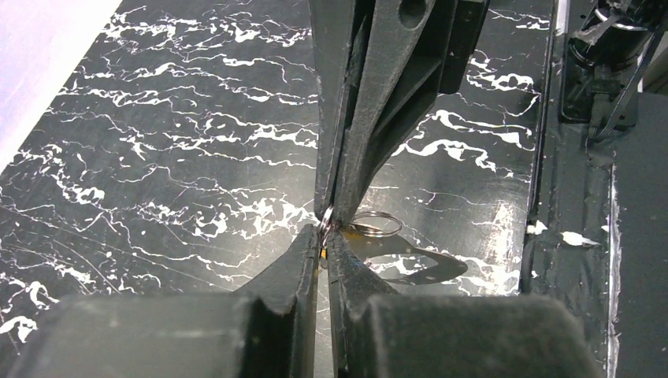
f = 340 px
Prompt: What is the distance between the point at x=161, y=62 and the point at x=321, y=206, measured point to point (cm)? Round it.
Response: 52 cm.

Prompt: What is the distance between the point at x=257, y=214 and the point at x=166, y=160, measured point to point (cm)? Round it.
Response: 16 cm.

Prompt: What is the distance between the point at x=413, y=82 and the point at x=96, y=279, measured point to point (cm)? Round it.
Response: 43 cm.

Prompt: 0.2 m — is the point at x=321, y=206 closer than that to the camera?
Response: Yes.

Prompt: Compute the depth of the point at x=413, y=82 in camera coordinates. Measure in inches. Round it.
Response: 5 in.

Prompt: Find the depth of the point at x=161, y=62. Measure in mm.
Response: 533 mm.

